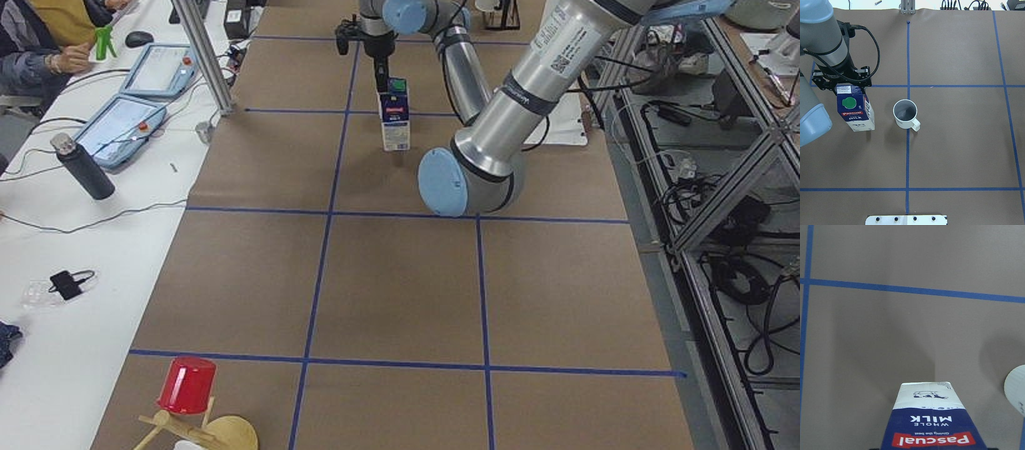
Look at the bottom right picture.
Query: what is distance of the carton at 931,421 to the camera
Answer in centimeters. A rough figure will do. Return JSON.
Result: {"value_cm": 19}
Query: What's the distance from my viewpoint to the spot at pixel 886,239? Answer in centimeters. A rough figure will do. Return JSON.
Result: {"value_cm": 36}
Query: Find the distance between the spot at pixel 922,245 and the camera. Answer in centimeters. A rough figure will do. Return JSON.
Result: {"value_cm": 36}
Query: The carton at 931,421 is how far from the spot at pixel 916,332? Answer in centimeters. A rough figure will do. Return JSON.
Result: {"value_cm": 19}
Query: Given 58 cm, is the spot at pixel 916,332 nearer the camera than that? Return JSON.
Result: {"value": true}
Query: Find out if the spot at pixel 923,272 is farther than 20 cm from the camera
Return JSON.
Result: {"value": true}
